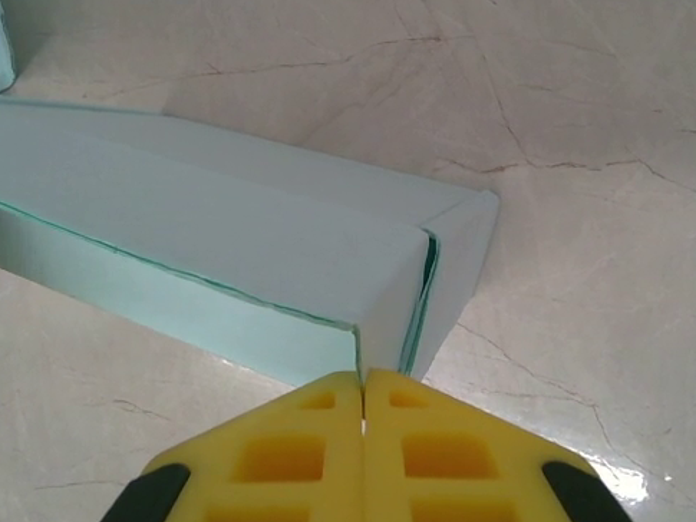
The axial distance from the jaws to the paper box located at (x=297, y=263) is 0.016 metres.
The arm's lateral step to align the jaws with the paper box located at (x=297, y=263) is 0.011 metres to the left.
